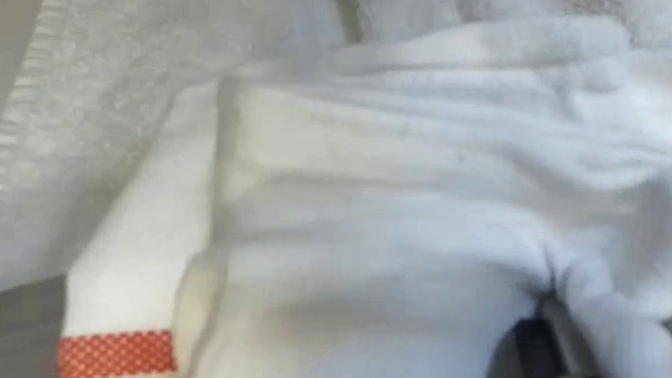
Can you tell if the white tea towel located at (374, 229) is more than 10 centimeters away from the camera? Yes
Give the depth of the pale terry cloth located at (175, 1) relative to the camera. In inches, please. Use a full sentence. The z-distance from the camera to the pale terry cloth located at (175, 1) is 16.2 inches.
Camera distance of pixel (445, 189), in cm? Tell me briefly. Measured from the camera, pixel (445, 189) is 16.0 centimeters away.
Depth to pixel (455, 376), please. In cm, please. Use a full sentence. Relative to the camera, pixel (455, 376) sits at a depth of 14.6 centimeters.
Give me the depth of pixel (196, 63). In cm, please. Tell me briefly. The camera is separated from pixel (196, 63) by 34.9 centimeters.
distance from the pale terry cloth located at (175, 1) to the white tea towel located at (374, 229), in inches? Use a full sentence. The real-world distance between the pale terry cloth located at (175, 1) and the white tea towel located at (374, 229) is approximately 11.1 inches.
